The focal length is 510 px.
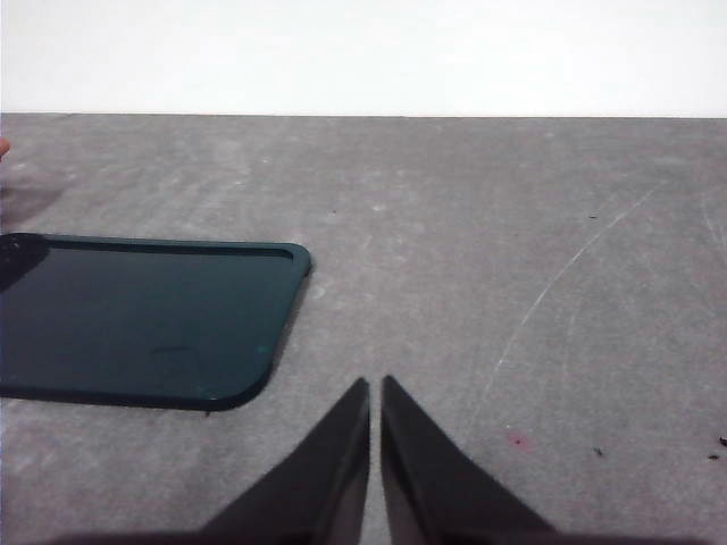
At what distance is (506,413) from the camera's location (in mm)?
265

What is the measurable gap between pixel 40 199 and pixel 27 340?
23.7 centimetres

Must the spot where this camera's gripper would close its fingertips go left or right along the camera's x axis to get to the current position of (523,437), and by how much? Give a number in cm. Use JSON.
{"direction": "right", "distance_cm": 7.3}

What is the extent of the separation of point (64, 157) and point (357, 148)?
0.335 metres

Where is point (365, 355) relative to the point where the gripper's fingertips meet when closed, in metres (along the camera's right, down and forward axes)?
(-0.005, 0.021, 0.180)

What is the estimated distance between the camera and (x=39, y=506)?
0.226m

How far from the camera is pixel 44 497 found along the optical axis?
0.755 ft

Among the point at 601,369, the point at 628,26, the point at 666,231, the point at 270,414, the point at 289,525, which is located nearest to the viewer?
the point at 289,525

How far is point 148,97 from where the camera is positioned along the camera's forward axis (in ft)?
2.307

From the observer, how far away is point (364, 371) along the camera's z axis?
0.292 m

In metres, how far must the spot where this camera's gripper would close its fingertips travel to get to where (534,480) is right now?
0.147

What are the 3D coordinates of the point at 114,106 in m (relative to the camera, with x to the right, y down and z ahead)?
(-0.359, -0.229, 0.715)

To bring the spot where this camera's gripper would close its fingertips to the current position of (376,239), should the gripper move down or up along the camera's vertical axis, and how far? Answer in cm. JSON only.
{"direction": "up", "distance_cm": 5.6}

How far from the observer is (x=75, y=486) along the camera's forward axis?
23.5cm

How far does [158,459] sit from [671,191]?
0.478 m

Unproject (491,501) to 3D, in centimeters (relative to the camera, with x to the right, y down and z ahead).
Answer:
(1.7, 3.2, 7.2)

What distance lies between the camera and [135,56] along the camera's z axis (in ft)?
2.215

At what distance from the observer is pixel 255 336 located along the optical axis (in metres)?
0.316

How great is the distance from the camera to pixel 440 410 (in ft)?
0.878

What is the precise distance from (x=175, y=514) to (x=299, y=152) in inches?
17.26

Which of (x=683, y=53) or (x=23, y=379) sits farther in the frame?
(x=683, y=53)

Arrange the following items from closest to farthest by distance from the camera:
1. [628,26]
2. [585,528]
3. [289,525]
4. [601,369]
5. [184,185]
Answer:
[289,525] < [585,528] < [601,369] < [184,185] < [628,26]

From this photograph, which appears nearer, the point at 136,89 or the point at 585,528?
the point at 585,528

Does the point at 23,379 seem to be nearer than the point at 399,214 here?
Yes

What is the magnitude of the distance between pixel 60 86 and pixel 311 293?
0.588m

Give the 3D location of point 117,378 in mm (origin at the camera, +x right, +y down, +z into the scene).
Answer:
(-143, 60, 288)

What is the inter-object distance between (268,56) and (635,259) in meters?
0.504
